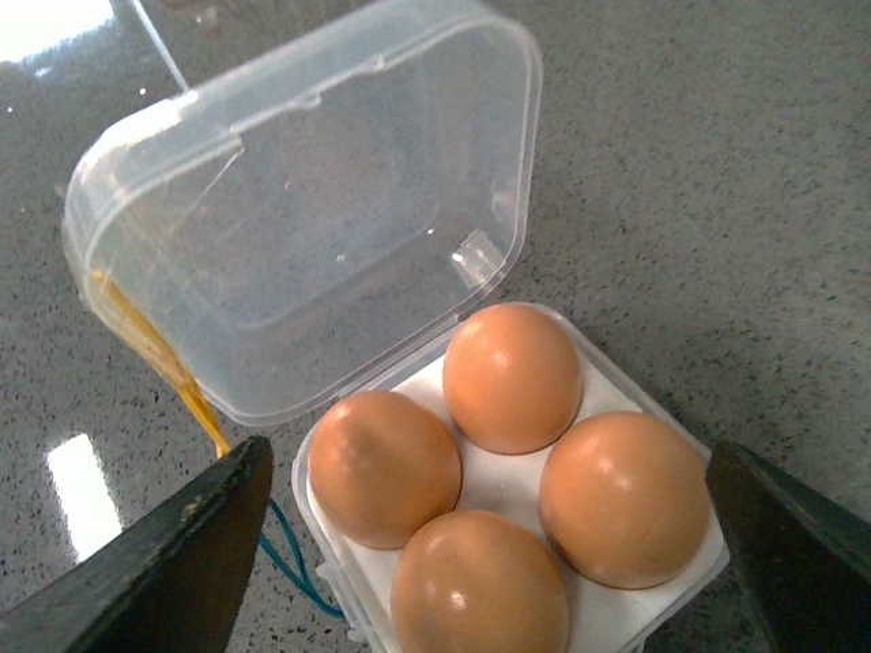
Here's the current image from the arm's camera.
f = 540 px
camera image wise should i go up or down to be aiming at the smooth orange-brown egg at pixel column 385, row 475 down
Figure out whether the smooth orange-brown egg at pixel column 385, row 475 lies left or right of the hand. left
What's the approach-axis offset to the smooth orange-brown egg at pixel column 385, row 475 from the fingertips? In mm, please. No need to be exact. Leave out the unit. 27
